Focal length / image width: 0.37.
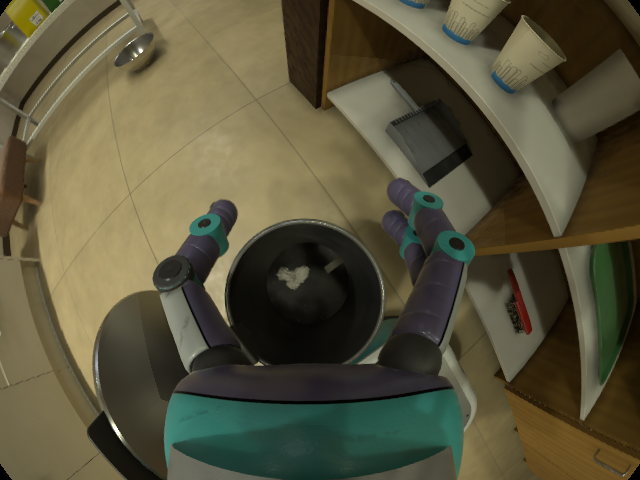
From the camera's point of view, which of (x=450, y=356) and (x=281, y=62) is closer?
(x=450, y=356)

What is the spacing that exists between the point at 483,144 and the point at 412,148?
0.316 metres

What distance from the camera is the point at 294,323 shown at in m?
0.622

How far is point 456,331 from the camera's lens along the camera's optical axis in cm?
68.1

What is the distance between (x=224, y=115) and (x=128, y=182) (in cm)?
46.5

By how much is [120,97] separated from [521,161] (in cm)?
153.3

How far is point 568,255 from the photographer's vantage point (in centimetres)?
22.7

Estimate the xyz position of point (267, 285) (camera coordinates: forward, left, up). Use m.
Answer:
(0.650, 0.149, -0.129)

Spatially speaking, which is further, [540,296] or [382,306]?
[540,296]

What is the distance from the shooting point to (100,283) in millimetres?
645

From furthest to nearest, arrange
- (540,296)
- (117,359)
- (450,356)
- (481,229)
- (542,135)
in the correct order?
(540,296)
(481,229)
(450,356)
(542,135)
(117,359)

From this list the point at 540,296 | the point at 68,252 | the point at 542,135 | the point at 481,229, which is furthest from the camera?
the point at 68,252

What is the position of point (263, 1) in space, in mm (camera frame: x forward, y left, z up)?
(823, 324, 1367)

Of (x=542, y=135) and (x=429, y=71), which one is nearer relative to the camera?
(x=542, y=135)

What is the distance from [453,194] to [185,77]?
1.162 meters

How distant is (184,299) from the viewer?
65 millimetres

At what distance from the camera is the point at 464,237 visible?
0.239 ft

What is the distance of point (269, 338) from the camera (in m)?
0.425

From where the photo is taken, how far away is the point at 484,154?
25.47 inches

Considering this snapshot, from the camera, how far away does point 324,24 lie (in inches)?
15.24

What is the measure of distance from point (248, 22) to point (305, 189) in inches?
39.72

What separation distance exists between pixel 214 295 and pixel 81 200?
33.45 inches

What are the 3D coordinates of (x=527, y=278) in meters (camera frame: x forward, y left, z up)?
(0.609, -0.749, -0.139)
